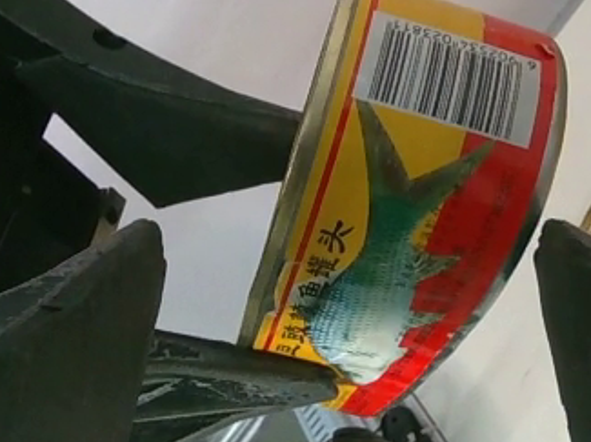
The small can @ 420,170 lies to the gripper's right.
